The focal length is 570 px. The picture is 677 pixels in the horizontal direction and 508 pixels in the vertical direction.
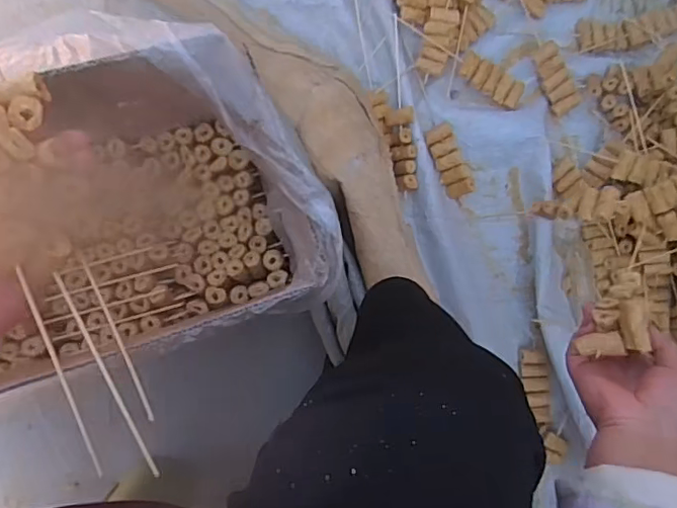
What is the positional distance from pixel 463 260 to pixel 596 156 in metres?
0.232

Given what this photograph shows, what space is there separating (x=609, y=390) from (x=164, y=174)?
0.453 meters

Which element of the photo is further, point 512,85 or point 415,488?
point 512,85

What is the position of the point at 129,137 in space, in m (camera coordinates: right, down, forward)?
(-0.203, -0.113, 0.567)

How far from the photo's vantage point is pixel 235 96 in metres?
0.427

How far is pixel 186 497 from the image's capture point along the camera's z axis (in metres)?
0.688

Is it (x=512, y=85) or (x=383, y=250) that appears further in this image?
(x=512, y=85)

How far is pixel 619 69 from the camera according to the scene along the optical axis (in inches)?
30.49

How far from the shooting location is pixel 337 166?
62.4 cm

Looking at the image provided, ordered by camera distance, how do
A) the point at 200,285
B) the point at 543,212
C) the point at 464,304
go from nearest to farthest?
the point at 200,285 → the point at 543,212 → the point at 464,304

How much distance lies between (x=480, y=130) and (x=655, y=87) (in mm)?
240

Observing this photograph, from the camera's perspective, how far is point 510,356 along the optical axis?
0.754 meters

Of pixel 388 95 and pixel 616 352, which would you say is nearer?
pixel 616 352

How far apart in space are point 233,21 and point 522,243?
482 millimetres

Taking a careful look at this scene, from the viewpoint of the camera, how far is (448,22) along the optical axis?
752mm

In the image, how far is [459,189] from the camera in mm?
759

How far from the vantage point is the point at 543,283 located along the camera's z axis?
722 mm

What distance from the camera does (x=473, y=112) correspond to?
0.769 m

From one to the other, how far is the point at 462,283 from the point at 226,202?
1.087 feet

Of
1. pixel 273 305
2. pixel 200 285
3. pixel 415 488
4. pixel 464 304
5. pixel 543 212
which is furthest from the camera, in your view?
pixel 464 304

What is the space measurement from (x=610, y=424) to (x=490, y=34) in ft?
1.934

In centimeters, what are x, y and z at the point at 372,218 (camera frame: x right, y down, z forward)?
(3.7, -3.8, 60.8)

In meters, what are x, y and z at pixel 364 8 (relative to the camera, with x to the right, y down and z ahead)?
(0.036, -0.326, 0.770)
